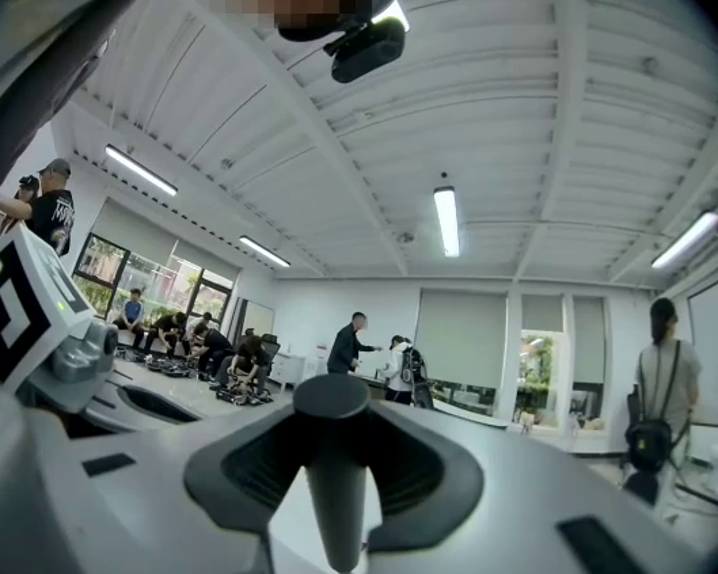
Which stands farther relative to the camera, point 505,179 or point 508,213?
point 508,213

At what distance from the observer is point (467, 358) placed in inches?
127.16

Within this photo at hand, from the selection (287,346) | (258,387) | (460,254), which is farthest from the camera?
(287,346)

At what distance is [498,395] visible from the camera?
280.1cm

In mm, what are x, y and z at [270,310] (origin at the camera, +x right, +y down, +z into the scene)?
(-2320, 601, 5077)

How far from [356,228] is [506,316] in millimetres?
2933

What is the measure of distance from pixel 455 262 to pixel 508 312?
4.128 feet

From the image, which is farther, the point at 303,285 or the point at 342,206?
the point at 303,285

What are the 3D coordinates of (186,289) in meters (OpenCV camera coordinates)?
(-3.934, 0.019, 3.786)

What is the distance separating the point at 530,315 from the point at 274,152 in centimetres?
436.9

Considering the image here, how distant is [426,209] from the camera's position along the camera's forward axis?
2.442 meters

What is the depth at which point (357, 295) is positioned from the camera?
4.445 metres

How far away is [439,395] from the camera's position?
322.7cm

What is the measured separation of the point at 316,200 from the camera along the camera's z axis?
8.585 feet

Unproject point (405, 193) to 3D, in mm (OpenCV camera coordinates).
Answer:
(541, -1079, 2265)

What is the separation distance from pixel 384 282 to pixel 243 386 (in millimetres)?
3227

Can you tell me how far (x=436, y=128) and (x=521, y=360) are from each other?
345.1 centimetres

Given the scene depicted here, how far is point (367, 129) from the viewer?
159.1 centimetres

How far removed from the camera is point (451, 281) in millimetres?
3750

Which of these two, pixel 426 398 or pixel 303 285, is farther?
pixel 303 285

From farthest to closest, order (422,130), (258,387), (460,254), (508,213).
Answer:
(460,254)
(258,387)
(508,213)
(422,130)

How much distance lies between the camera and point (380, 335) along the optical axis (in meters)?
3.939

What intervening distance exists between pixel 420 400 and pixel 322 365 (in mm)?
2070
